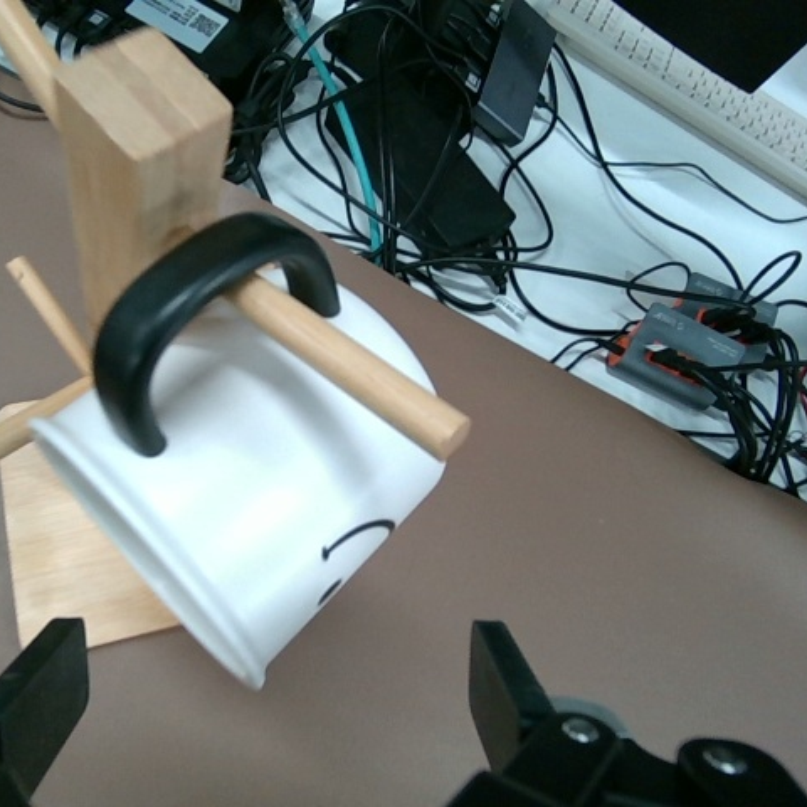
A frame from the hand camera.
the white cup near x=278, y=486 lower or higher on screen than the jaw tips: higher
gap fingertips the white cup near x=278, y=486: 4 cm
